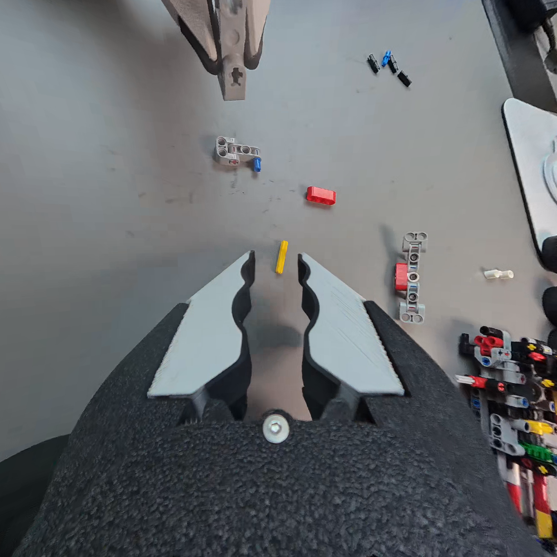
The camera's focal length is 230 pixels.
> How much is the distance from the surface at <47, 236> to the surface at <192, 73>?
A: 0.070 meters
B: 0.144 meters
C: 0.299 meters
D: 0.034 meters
B: 0.144 meters
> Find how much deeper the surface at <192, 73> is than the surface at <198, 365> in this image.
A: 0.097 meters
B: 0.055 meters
A: 0.097 meters
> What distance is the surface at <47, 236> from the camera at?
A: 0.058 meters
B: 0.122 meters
B: 0.122 meters
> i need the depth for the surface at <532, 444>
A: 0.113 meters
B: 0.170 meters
B: 0.170 meters
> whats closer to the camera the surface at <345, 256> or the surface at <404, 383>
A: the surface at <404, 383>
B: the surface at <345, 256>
A: the surface at <404, 383>
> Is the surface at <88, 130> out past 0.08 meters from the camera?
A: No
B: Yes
B: Yes
